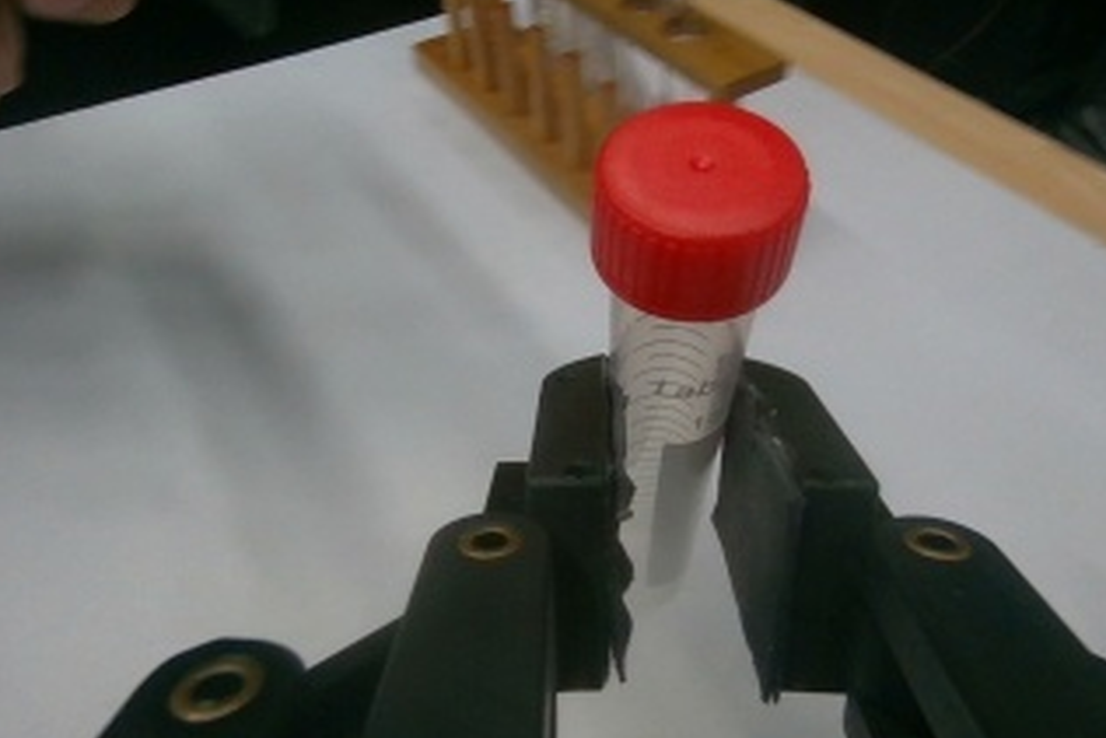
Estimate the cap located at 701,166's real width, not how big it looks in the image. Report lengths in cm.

That'd be about 1.7 cm.

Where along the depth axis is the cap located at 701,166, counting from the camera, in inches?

2.5 in from the camera.

